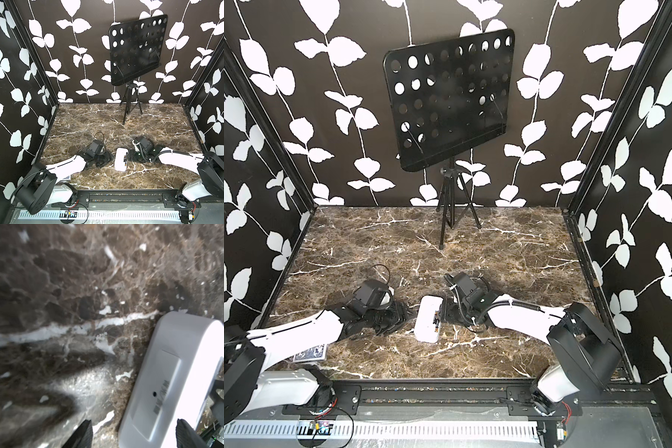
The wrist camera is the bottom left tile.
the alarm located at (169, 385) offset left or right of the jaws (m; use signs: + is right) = 0.03
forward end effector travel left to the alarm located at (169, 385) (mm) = 20
